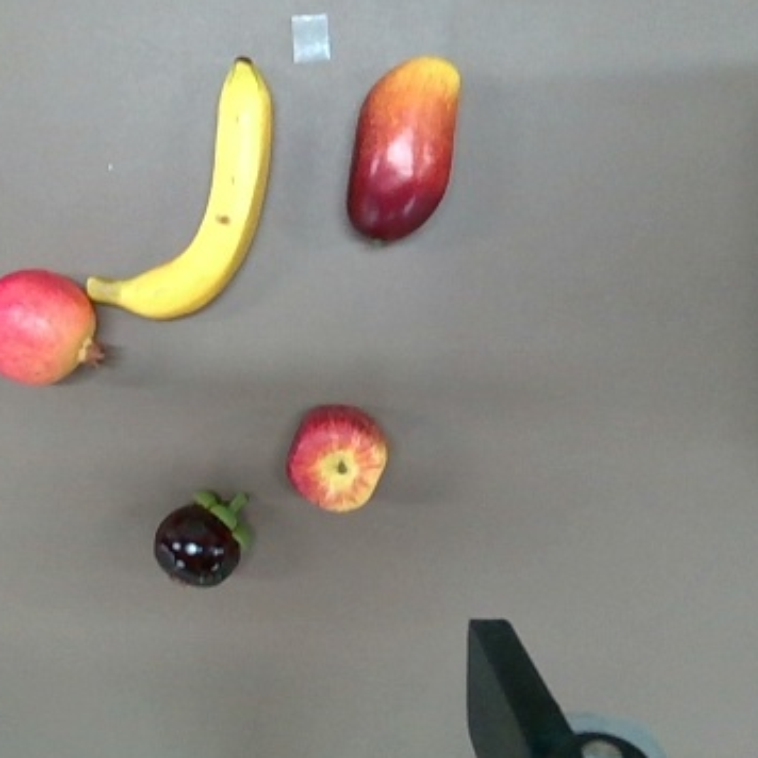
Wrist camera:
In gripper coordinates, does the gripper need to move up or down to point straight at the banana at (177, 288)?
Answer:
Up.
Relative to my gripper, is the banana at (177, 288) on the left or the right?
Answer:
Left.
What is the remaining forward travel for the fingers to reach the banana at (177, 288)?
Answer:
39.4 centimetres.
